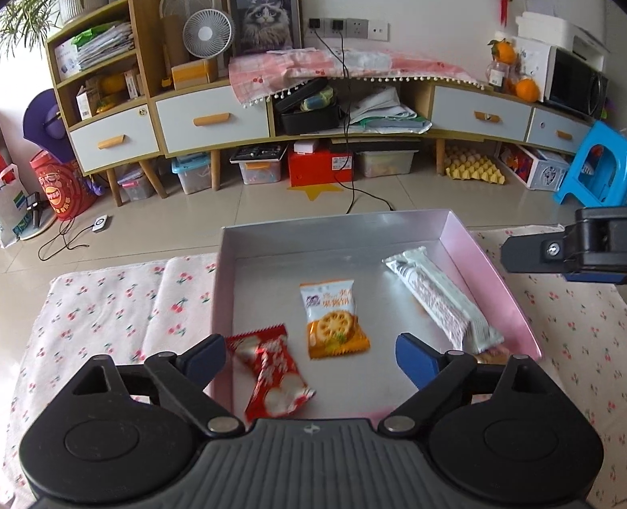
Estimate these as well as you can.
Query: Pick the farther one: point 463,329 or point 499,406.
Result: point 463,329
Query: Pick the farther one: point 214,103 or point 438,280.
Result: point 214,103
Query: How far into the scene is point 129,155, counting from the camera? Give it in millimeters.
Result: 870
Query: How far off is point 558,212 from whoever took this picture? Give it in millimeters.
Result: 956
